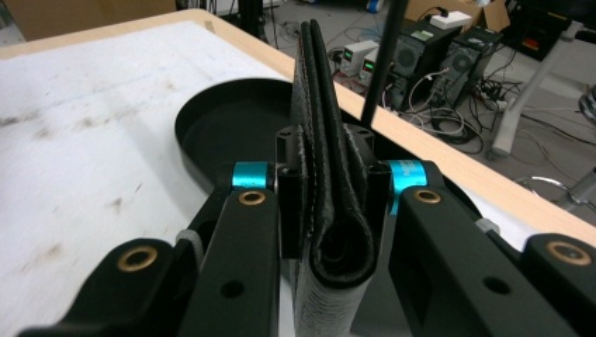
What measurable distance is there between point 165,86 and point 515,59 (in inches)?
93.81

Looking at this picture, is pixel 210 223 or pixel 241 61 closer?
pixel 210 223

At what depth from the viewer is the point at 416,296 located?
6.8 cm

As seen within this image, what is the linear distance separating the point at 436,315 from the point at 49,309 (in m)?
0.226

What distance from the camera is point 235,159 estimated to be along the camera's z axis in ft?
0.947

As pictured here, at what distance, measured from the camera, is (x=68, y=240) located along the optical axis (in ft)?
0.715

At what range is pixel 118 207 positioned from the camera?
24.2 centimetres

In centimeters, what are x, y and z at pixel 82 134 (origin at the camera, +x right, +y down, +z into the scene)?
(-21.2, -3.4, 29.8)

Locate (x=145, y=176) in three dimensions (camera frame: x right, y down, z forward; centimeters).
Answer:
(-13.3, 0.7, 26.6)

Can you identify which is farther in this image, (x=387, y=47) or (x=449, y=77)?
(x=449, y=77)

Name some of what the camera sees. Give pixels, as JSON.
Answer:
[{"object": "wallet", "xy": [324, 141]}]

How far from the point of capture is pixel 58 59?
1.292 feet

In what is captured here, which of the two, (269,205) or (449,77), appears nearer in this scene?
(269,205)

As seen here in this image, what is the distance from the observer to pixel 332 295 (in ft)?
0.258

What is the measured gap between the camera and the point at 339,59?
1.745m

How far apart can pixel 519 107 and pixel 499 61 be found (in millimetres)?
664

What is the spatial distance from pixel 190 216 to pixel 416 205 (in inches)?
8.09

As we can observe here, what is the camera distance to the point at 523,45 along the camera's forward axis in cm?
206.4
